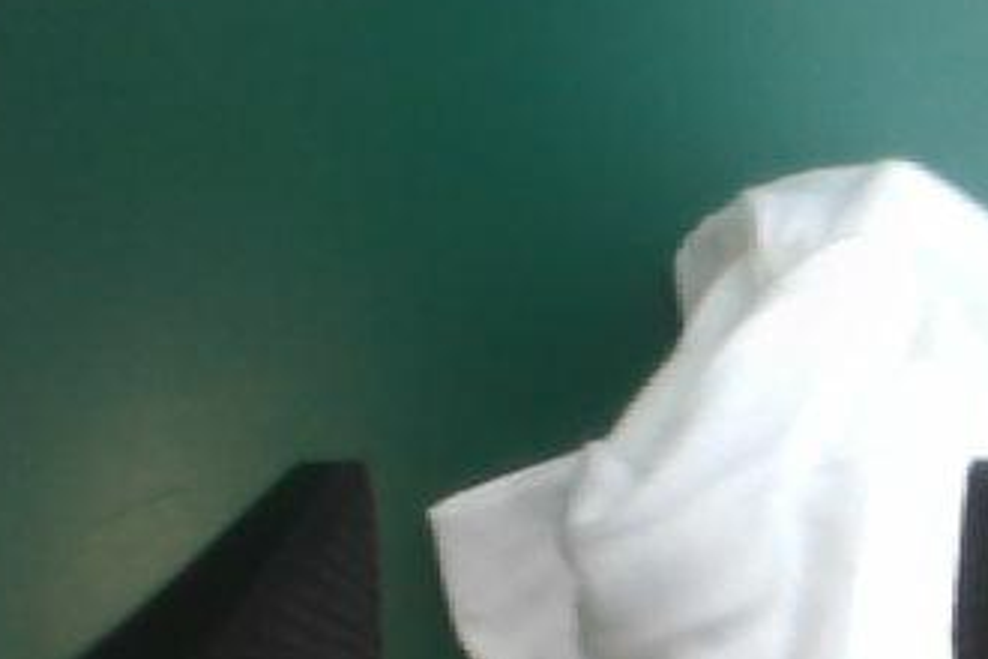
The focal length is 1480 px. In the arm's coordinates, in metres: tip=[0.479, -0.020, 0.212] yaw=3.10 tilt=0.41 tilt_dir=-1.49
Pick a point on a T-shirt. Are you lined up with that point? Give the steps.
T-shirt: at (800, 549)
Where the gripper would land: (712, 403)
Offset right in the picture ~ 0.013 m
Offset up in the picture ~ -0.021 m
Picture right, in the arm's axes = (cos(yaw), sin(yaw)) = (cos(3.10), sin(3.10)) = (-0.999, 0.042)
Picture up, in the arm's axes = (-sin(yaw), cos(yaw)) = (-0.042, -0.999)
Move = offset right * picture right + offset up * picture up = 0.013 * (-0.999, 0.042) + (-0.021) * (-0.042, -0.999) = (-0.012, 0.022) m
New position = tip + move = (0.479, -0.020) + (-0.012, 0.022) = (0.467, 0.002) m
Length of the move = sqrt((-0.012)**2 + 0.022**2) = 0.025 m
Lined up (within 0.02 m)? 0.025 >= 0.02, so no
